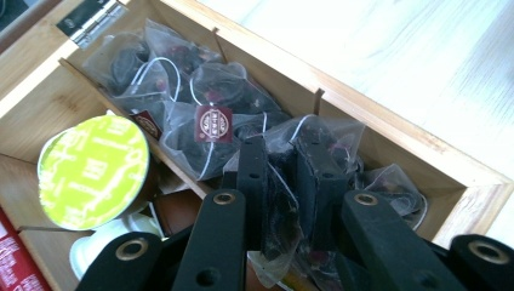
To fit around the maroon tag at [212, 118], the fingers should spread 0.019 metres.
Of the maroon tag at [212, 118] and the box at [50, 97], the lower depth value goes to the maroon tag.
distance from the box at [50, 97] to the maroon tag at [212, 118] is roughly 0.112 metres
